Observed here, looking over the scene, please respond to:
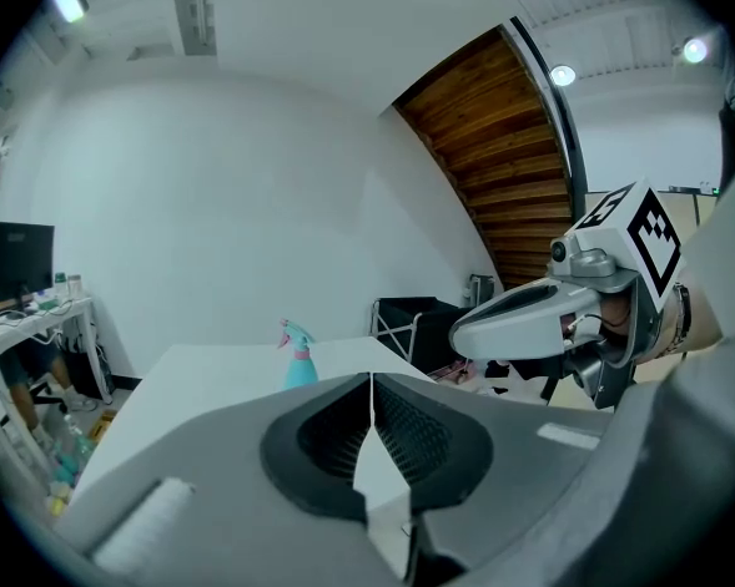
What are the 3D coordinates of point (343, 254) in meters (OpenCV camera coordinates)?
(-0.181, -0.294, 1.404)

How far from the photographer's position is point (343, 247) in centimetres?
139.4

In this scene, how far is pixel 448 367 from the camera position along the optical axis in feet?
5.420

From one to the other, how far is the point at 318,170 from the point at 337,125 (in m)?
0.449

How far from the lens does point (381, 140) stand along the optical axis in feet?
4.478

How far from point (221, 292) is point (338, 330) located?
0.889 meters

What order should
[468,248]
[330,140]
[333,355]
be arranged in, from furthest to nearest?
[468,248] → [330,140] → [333,355]

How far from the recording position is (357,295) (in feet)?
4.993

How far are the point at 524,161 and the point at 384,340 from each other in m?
2.044

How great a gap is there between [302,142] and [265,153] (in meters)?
0.282

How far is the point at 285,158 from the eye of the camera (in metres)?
1.051

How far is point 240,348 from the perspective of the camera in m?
0.568

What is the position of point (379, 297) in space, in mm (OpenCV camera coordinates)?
(108, 33, 1633)

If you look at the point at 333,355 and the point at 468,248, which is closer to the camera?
the point at 333,355

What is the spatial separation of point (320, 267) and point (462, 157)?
5.889 feet

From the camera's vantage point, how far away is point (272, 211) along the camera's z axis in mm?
1097

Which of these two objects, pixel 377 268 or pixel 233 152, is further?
pixel 377 268

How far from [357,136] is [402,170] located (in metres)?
0.508

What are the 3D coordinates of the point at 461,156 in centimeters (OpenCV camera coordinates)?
(96.5, -141.6, 154.2)

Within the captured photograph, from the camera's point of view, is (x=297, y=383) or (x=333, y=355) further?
(x=333, y=355)

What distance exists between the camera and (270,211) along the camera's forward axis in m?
1.089

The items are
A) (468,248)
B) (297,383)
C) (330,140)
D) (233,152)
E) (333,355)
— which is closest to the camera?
(297,383)

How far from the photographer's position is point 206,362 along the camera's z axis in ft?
1.451
